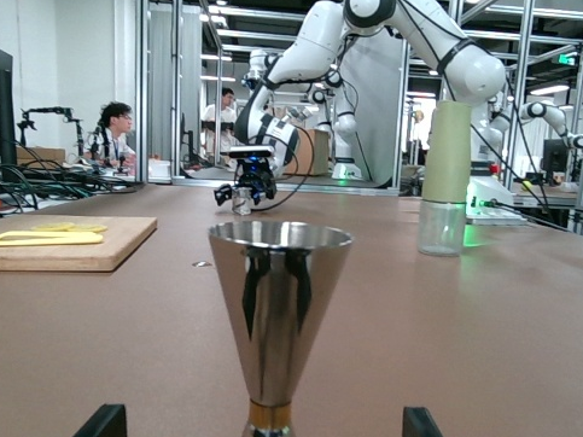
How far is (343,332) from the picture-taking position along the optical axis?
379 mm

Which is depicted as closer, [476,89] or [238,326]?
[238,326]

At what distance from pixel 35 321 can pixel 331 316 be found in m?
0.244

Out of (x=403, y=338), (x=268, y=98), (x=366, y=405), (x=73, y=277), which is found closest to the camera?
(x=366, y=405)

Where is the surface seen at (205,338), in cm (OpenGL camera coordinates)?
(-6.5, -9.2, -35.4)

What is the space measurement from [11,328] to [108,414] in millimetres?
268

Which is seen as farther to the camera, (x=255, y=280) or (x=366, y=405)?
(x=366, y=405)

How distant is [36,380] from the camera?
0.906 ft

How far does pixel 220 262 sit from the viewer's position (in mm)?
145

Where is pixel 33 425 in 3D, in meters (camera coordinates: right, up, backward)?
(-0.130, -0.104, -0.231)

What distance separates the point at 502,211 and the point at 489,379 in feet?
3.058

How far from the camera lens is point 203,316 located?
0.399 m

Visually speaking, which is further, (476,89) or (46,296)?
(476,89)

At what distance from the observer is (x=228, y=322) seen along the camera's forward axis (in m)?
0.389

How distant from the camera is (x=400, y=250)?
752mm

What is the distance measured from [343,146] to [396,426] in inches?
119.85

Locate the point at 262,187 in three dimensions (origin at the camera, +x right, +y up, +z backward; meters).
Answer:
(-0.067, 0.071, -1.100)

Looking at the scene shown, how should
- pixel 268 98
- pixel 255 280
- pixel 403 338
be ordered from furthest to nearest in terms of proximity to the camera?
1. pixel 268 98
2. pixel 403 338
3. pixel 255 280

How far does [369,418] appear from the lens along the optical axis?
0.828 feet

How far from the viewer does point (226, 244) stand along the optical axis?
0.139 meters

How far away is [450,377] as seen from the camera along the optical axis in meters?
0.306

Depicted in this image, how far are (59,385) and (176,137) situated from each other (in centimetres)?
227.8

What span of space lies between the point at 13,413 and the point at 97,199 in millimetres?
1106
